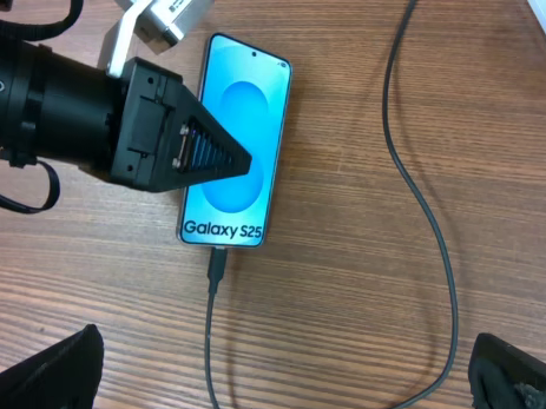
Using the gripper's own axes, the move from the fingertips to the phone is 2.9 cm to the left, 4.4 cm up and 21.4 cm forward.
